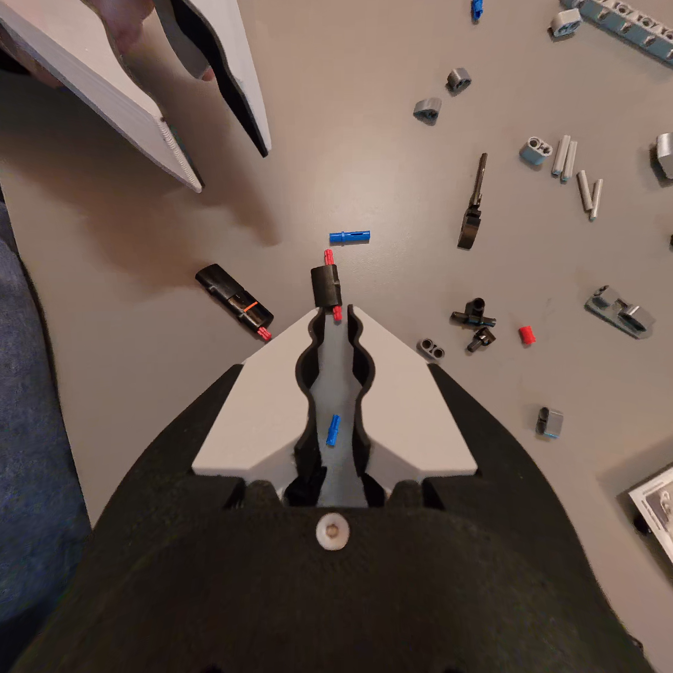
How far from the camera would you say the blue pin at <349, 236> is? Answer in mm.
166 mm or so.
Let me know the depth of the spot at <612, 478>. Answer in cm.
Somewhere near 15.5 cm.
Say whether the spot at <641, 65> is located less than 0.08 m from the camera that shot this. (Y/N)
N
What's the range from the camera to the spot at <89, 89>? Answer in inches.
The spot at <89, 89> sits about 3.7 in away.
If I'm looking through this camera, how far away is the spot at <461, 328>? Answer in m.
It's 0.164 m away.
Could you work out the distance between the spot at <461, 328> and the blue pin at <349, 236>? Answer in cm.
roughly 8.4 cm
